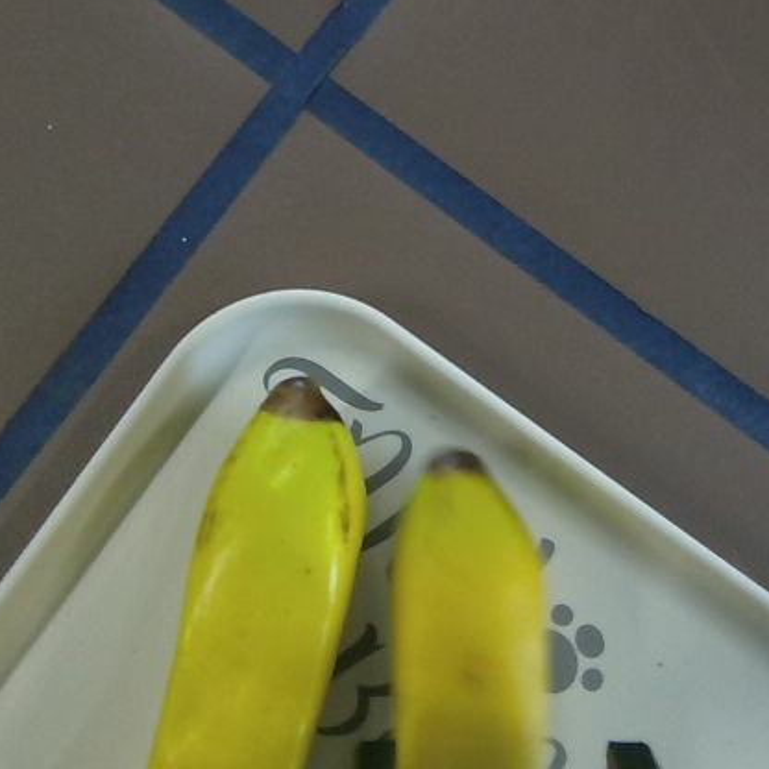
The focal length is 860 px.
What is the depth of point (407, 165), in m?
0.205
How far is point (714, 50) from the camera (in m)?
0.209
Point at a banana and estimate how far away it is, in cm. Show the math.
Position in the image: (272, 564)
Edge pixels: (191, 565), (349, 597)
Span in the image = sqrt((349 - 191)^2 + (597 - 565)^2) = 161 px
True span: about 3.1 cm
Distance = focal length * true span / span in the image = 860 * 3.1 / 161 = 16.6 cm
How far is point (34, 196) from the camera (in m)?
0.202
